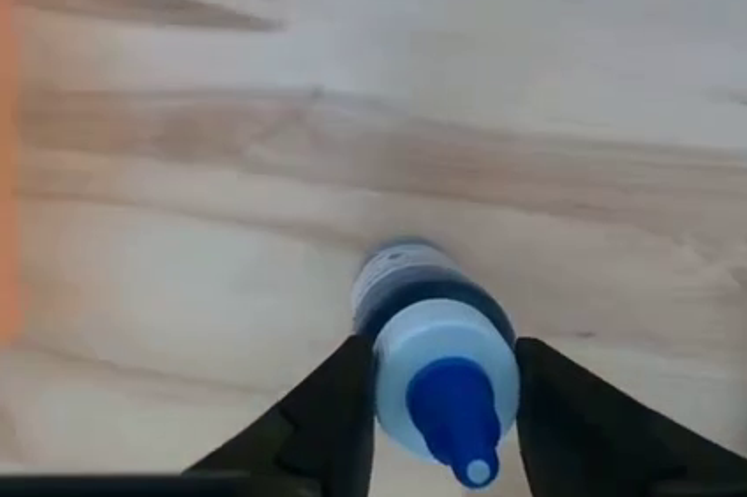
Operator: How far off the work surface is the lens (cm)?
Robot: 20.0 centimetres
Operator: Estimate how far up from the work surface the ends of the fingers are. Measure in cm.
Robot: 9.4 centimetres
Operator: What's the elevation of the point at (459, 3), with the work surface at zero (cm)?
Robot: 0.0 centimetres
